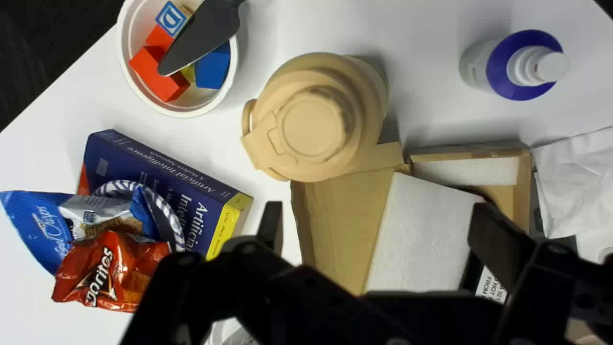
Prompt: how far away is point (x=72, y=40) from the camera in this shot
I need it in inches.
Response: 52 inches.

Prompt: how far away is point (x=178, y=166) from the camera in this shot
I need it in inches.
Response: 20 inches.

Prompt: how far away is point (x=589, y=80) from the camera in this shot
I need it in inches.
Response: 14 inches.

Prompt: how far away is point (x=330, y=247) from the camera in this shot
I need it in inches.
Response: 19 inches.

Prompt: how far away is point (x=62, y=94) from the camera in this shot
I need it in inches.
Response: 21 inches.

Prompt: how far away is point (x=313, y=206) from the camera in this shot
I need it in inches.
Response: 18 inches.

